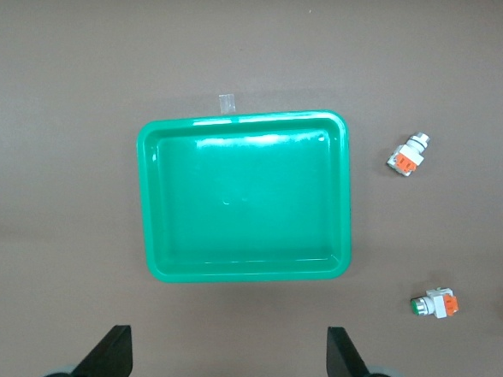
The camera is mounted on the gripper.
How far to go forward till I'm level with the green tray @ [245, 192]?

About 39.1 cm.

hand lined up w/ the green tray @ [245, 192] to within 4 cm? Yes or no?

no

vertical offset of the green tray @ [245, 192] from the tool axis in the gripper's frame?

5.5 cm up.

